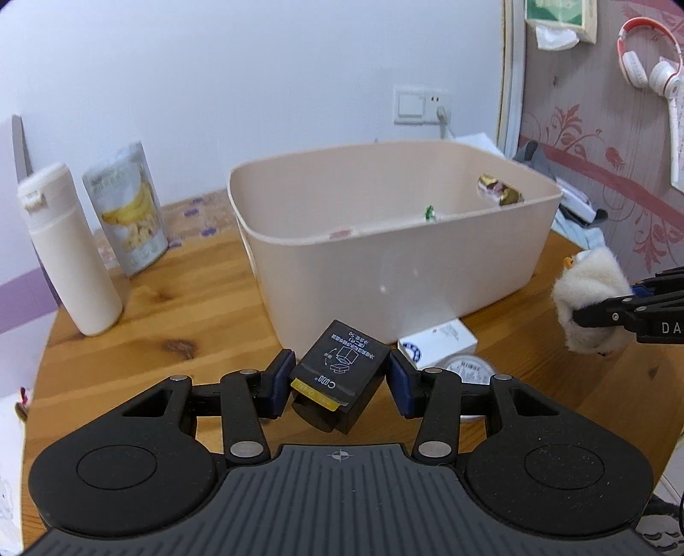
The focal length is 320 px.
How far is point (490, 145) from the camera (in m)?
0.475
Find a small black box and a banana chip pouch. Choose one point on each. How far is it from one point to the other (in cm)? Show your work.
Small black box: at (340, 373), depth: about 12.4 cm
Banana chip pouch: at (119, 188), depth: about 31.6 cm
Difference across the image: about 31.4 cm
Depth difference = 31.6 - 12.4 = 19.2 cm
Distance = sqrt(difference across the image^2 + depth difference^2) = sqrt(31.4^2 + 19.2^2) = 36.8 cm
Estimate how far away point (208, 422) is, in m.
0.199
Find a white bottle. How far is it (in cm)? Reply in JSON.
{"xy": [72, 259], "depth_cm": 22.0}
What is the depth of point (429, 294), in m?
0.223
